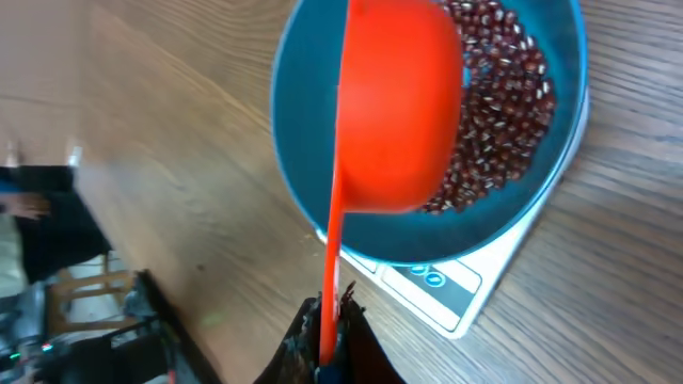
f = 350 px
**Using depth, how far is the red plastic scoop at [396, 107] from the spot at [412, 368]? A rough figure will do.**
11 inches

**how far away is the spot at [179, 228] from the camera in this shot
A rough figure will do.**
21 inches

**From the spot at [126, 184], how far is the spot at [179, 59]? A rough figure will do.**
11 inches

